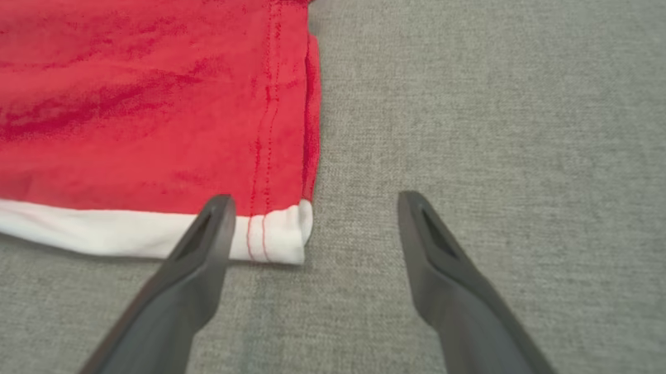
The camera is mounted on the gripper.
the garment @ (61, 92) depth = 15 cm
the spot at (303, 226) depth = 13 cm
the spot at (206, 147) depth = 15 cm
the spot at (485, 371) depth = 7 cm
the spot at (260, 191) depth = 14 cm
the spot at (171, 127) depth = 15 cm
